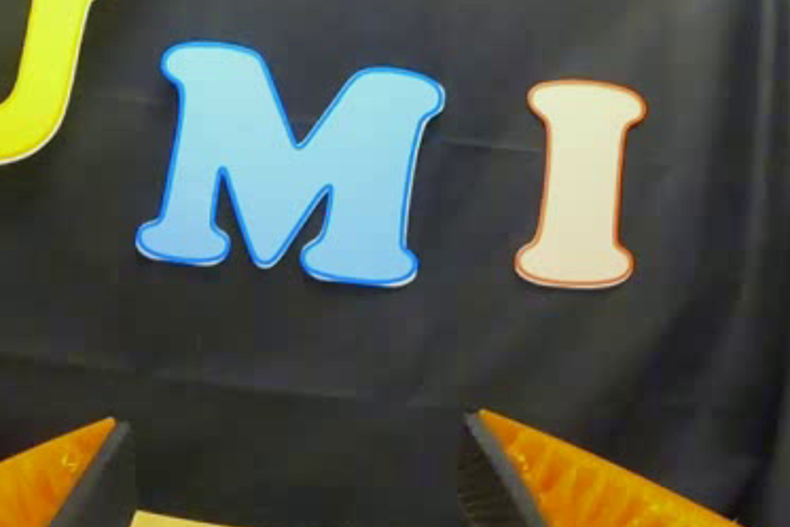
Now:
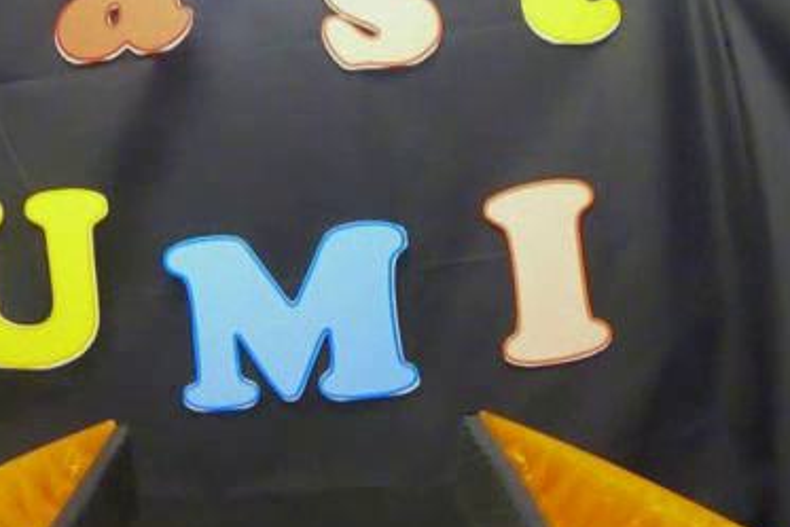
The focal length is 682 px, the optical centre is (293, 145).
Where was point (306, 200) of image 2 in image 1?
[343, 30]
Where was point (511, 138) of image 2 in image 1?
[573, 29]
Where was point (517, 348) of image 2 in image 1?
[531, 260]
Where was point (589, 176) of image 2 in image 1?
[644, 92]
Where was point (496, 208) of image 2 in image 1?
[542, 97]
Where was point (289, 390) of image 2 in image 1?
[264, 253]
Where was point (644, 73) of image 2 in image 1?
[714, 8]
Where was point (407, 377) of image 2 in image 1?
[403, 268]
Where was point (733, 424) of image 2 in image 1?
[733, 399]
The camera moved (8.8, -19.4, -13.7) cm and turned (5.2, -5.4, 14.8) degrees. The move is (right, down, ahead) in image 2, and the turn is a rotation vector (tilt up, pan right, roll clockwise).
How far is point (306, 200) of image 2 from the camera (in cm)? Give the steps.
Match in image 1: (343, 30)
Lens distortion: too large to triangulate
Depth ~ 97.0 cm
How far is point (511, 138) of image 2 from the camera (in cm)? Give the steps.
Match in image 1: (573, 29)
Lens distortion: too large to triangulate
Depth ~ 96.3 cm
